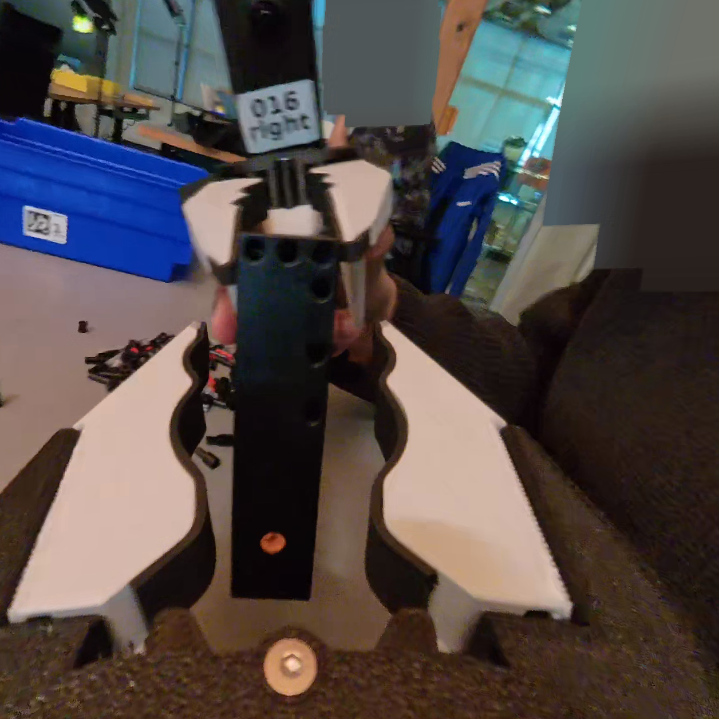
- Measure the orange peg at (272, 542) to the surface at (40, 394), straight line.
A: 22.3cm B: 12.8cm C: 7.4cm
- A
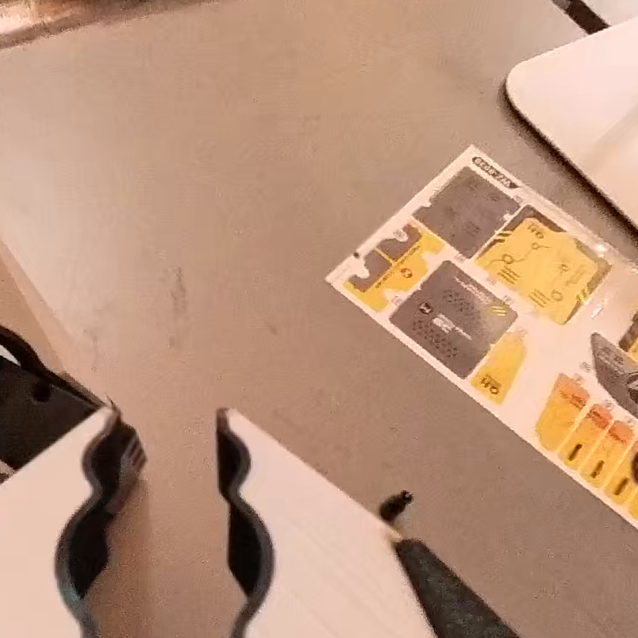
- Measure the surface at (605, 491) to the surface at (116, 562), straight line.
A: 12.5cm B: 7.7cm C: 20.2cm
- C
